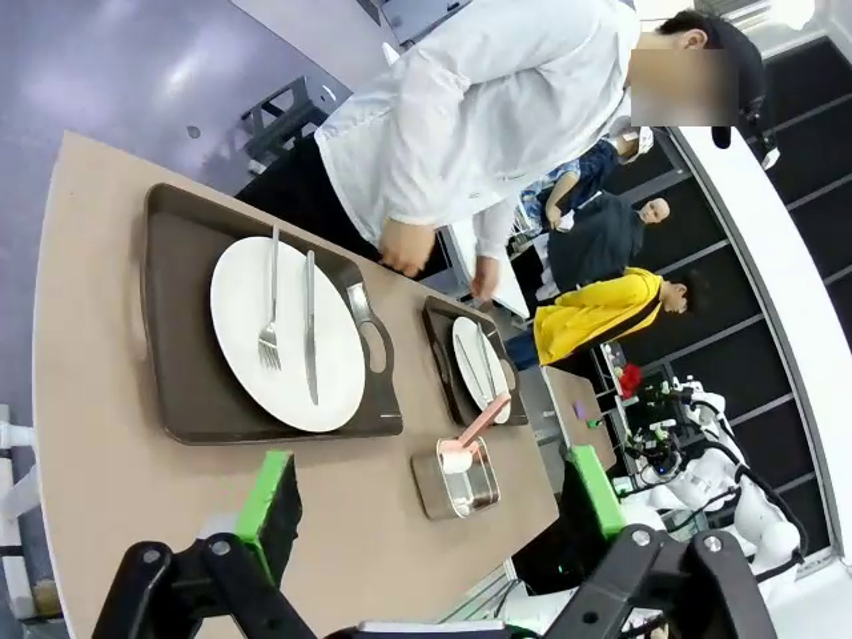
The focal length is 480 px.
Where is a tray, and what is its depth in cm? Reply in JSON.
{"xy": [205, 406], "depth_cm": 43.7}
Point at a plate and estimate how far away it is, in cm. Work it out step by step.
Position in the image: (241, 273)
Endpoints: (240, 241), (334, 429)
Apparent span = √((334 - 240)² + (429 - 241)²) = 210 px
Physical span ≈ 25.1 cm
Distance = focal length · physical span / apparent span = 480 · 25.1 / 210 = 57.4 cm
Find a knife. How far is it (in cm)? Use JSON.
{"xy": [309, 262], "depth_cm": 64.3}
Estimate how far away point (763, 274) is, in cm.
311.4
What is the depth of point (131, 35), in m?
1.57
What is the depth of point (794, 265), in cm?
298.4
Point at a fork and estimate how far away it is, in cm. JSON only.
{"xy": [268, 342], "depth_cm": 52.9}
